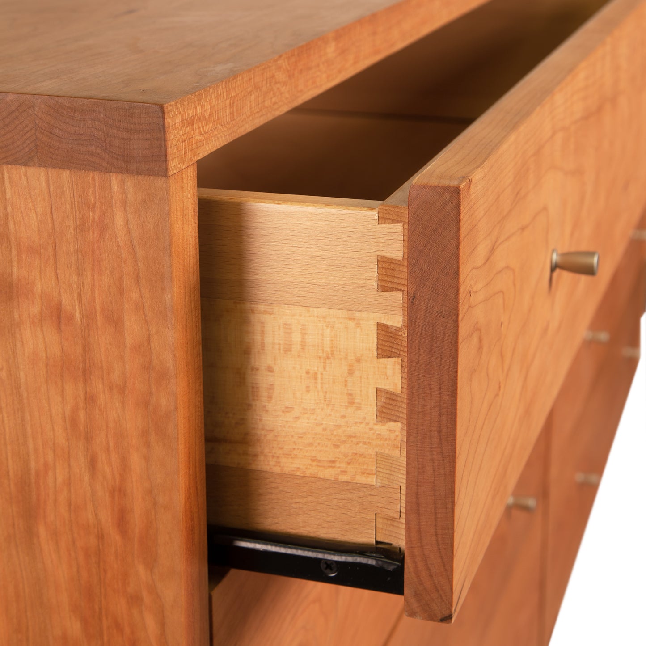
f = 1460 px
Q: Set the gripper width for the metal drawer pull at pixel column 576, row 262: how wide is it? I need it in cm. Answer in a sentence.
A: It's about 1.4 cm across.
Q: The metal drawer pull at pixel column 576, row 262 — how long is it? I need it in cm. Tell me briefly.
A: 2.9 cm.
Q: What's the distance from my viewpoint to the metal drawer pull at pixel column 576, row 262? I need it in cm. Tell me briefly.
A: Depth: 91.1 cm.
